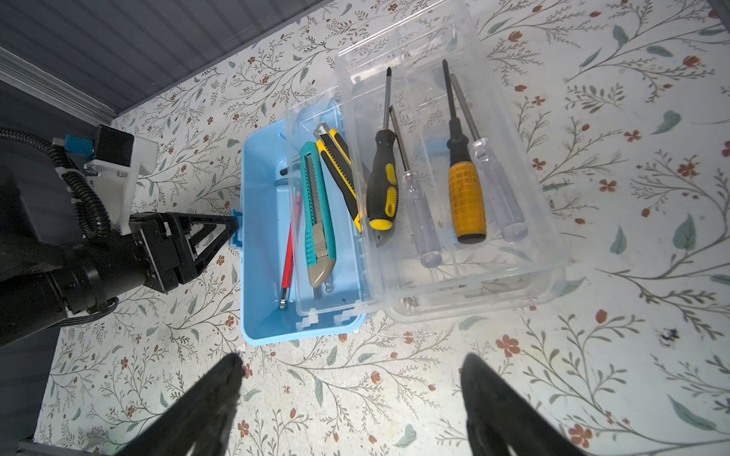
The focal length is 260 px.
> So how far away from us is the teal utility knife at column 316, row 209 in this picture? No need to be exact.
279 mm
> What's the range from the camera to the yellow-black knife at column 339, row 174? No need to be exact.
273 mm
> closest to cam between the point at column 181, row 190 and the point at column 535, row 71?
The point at column 535, row 71
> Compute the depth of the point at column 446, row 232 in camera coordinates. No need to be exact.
197 mm
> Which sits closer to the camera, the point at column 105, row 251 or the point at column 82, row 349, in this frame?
The point at column 105, row 251
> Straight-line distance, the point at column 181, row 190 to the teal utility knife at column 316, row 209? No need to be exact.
389 mm
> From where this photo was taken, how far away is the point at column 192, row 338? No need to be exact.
410 mm
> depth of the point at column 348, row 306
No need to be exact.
234 mm
